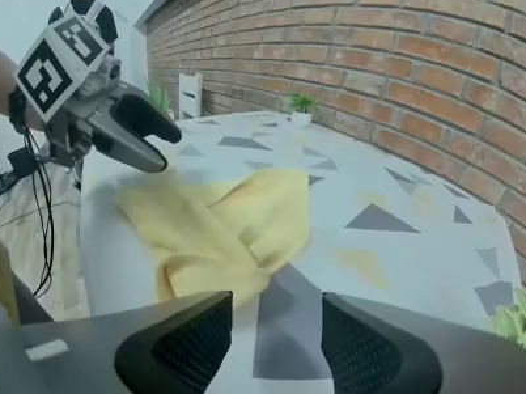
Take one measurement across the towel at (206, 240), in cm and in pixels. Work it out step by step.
True size ~ 17.0 cm
Opposite edges: (146, 243), (310, 235)
Size in pixels = sqrt((310 - 146)**2 + (243 - 235)**2) = 164 px
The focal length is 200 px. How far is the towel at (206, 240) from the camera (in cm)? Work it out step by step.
Distance = focal length * true size / size in pixels = 200 * 17.0 / 164 = 20.7 cm
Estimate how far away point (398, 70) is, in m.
0.378
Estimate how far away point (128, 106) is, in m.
0.204
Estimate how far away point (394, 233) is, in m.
0.223
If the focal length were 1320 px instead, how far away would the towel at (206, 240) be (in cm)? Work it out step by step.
Distance = focal length * true size / size in pixels = 1320 * 17.0 / 164 = 136.8 cm
